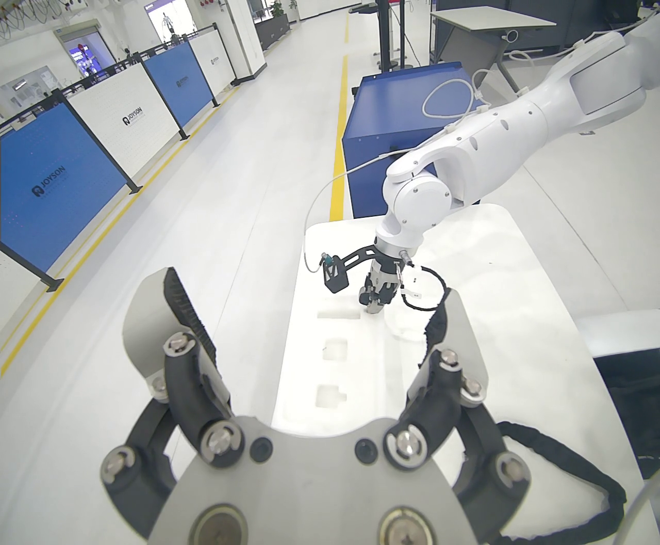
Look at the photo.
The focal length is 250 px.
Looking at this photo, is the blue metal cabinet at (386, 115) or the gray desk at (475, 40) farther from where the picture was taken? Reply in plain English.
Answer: Seen from the camera, of the blue metal cabinet at (386, 115) and the gray desk at (475, 40) the further one is the gray desk.
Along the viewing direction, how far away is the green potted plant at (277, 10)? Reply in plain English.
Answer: Seen from the camera, the green potted plant at (277, 10) lies at a depth of 5.546 metres.
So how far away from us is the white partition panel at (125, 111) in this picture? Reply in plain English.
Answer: In this image, the depth of the white partition panel at (125, 111) is roughly 2.812 metres.
